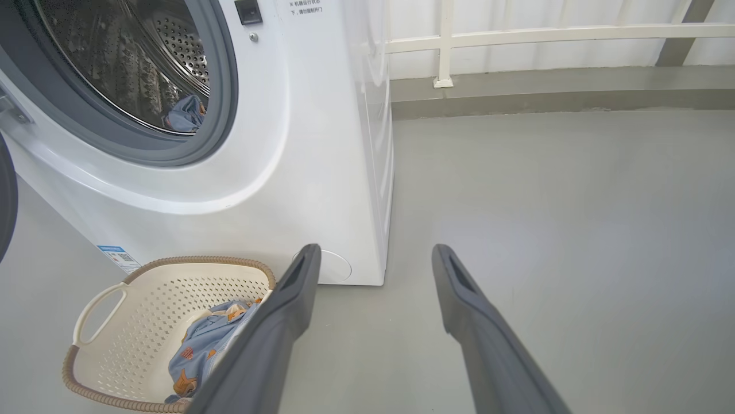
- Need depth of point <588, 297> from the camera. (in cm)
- 46.6 centimetres
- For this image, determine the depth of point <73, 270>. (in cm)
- 66.0 centimetres
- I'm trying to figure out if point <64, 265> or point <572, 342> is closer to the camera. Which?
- Point <572, 342>
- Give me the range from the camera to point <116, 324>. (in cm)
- 43.7 centimetres
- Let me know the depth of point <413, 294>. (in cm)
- 51.8 centimetres
